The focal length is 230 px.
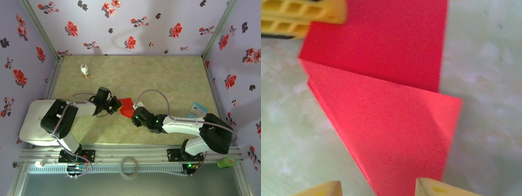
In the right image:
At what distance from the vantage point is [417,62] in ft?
0.556

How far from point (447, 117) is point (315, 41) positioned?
94 mm

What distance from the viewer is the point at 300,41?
184 millimetres

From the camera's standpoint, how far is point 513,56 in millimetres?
176

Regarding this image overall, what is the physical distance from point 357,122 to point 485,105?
91 mm

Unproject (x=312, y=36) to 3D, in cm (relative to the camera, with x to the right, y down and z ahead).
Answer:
(-5.0, -3.9, 14.1)

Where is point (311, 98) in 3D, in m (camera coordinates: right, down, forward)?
(-0.061, 0.000, 0.168)

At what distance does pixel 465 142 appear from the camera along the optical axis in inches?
6.13

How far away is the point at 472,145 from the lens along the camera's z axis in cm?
15.5

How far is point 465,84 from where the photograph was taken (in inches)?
6.66

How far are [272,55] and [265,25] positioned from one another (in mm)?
55

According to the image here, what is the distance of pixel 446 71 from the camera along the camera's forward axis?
17.3cm

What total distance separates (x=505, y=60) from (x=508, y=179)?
85mm

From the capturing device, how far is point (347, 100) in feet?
0.445

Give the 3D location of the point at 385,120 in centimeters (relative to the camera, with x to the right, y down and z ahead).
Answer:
(-0.4, 1.4, 13.6)

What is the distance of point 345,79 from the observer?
13.8cm

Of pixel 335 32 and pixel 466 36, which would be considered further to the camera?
pixel 466 36

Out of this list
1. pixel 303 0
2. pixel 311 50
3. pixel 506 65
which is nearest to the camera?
pixel 303 0

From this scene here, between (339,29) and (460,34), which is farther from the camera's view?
(460,34)

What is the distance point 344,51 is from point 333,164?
0.077 m

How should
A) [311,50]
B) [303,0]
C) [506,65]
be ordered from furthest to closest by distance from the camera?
1. [506,65]
2. [311,50]
3. [303,0]

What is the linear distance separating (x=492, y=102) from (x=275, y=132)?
158 millimetres
